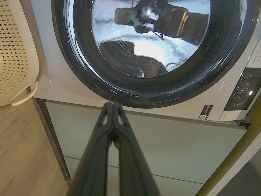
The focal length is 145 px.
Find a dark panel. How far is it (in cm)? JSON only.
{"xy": [245, 86], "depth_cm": 41.1}
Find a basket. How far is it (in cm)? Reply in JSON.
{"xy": [22, 41], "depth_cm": 45.5}
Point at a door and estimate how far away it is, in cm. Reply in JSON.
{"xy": [78, 57], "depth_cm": 44.8}
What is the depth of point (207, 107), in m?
0.464
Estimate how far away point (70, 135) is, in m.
0.728
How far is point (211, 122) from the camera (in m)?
0.495
